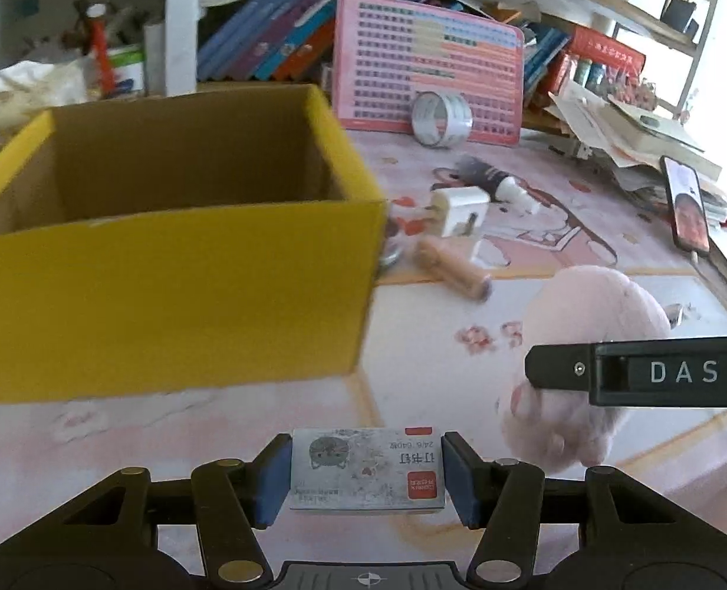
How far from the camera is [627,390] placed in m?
0.115

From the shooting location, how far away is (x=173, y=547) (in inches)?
6.65

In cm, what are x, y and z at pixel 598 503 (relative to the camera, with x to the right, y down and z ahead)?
(4.7, 4.1, 7.1)

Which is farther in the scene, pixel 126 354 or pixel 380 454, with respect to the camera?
pixel 126 354

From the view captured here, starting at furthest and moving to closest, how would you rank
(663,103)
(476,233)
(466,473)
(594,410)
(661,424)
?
(663,103), (476,233), (661,424), (594,410), (466,473)

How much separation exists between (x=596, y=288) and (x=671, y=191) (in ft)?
1.681

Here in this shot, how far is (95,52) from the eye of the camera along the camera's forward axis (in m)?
0.478

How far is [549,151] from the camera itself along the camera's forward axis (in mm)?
720

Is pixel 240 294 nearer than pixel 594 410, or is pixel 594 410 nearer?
pixel 594 410

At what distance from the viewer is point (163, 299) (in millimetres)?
193

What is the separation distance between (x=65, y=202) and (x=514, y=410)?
401 millimetres

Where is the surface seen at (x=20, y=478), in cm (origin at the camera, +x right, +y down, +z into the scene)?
(-19.2, 9.5, 17.3)

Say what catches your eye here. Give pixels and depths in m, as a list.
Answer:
- open yellow cardboard box (152, 289): 0.187 m
- small flat staple box (366, 471): 0.138 m

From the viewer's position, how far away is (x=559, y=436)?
0.570ft

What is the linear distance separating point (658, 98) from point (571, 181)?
432 millimetres

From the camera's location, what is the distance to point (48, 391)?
20.8 cm

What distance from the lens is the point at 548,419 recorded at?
6.87 inches

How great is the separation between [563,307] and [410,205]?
283 millimetres
